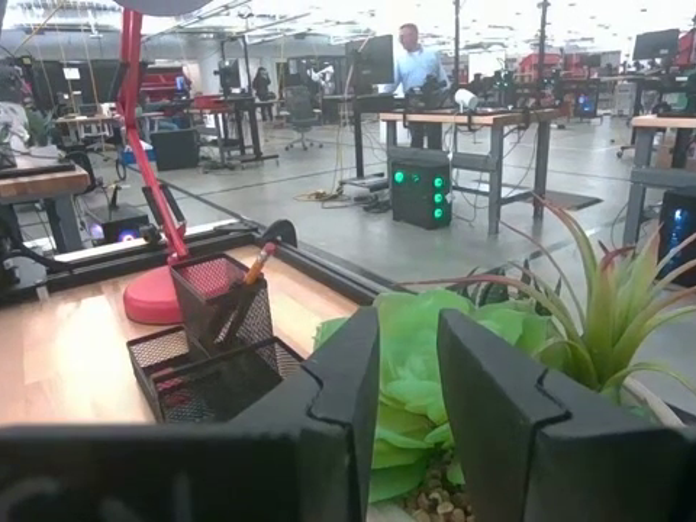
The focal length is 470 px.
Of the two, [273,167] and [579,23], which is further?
[273,167]

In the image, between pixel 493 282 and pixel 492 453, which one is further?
pixel 493 282

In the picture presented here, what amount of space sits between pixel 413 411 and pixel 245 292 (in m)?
0.26

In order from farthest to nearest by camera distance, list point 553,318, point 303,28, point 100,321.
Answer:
point 303,28 > point 100,321 > point 553,318

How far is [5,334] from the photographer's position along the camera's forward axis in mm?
560

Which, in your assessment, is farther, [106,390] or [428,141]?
[428,141]

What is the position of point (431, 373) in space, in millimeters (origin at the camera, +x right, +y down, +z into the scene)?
(29, 39, 162)

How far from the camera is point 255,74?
457.2 centimetres

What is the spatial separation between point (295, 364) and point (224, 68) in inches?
184.23

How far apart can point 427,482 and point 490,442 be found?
0.09 m

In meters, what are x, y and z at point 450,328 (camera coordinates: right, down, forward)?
(0.020, 0.013, 0.092)

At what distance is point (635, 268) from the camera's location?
17.0 cm

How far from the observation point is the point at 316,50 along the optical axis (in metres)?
4.44

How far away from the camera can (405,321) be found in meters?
0.18

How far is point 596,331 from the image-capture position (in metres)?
0.17

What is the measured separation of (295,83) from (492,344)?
189.88 inches

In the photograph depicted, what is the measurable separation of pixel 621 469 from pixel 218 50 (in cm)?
509.0

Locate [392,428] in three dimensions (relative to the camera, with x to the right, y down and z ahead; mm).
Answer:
(15, 57, 158)

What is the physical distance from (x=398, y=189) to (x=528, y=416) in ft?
11.84

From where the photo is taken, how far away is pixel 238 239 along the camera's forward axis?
0.83m

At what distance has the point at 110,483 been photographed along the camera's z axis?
0.04 metres

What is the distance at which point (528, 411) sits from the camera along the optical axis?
0.200ft

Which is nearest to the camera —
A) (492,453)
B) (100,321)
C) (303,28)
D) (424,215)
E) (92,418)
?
(492,453)
